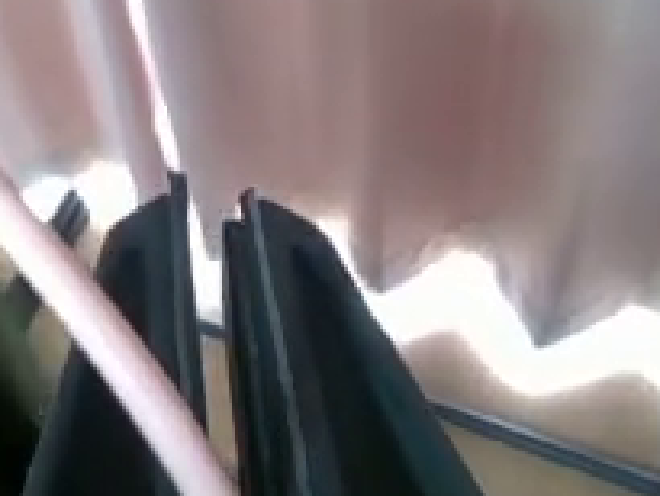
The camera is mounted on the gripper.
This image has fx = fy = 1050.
In this photo, of the spot at pixel (548,391) and the spot at pixel (565,152), the more distant one is the spot at pixel (548,391).
Between the spot at pixel (198,66) and the spot at pixel (149,175), the one that comes first in depth is the spot at pixel (198,66).
The distance from the spot at pixel (198,66) to the spot at pixel (548,391) is 0.484m.
The z-distance from the camera to the spot at pixel (587,191) is 0.974m.
The image puts the spot at pixel (439,4) at a depth of 0.797m.
Measured from the camera, the spot at pixel (59,43) is 0.919m away.
